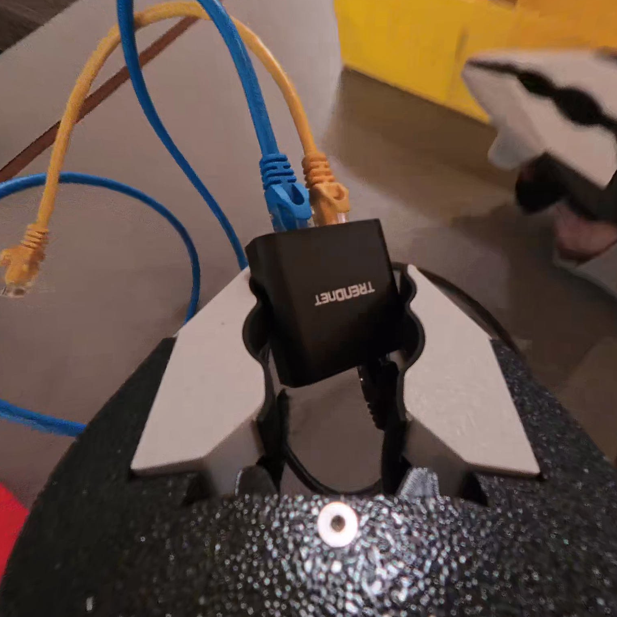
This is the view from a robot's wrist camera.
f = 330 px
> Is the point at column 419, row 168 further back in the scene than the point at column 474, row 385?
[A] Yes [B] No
A
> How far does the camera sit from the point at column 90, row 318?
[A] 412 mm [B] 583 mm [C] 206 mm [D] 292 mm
D
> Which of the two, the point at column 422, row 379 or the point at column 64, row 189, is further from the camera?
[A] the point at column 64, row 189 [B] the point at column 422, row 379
A
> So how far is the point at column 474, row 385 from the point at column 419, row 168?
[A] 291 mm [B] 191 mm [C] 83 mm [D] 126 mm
A
